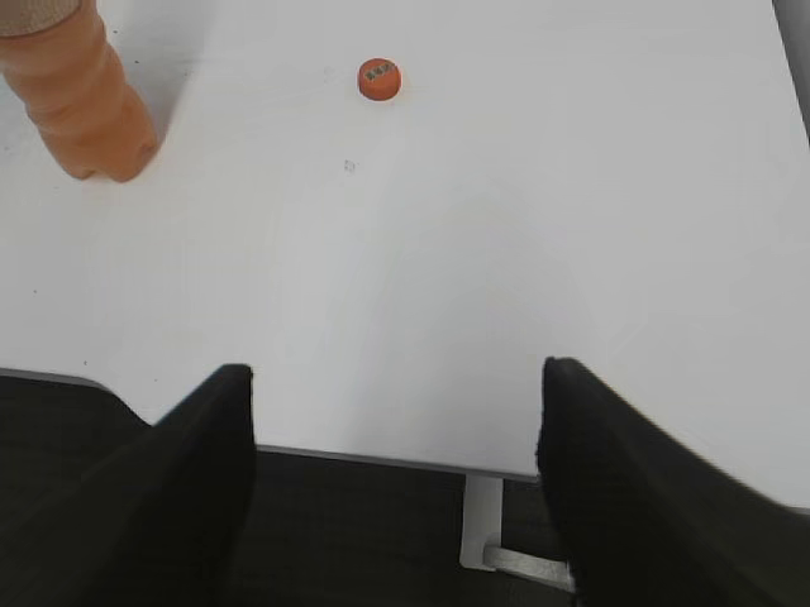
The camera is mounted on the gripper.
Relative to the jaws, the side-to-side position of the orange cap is 10 mm left.
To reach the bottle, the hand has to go left.
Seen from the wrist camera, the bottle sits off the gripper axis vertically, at 42 mm up.
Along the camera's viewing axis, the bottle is 313 mm out.
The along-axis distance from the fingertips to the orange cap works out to 356 mm.
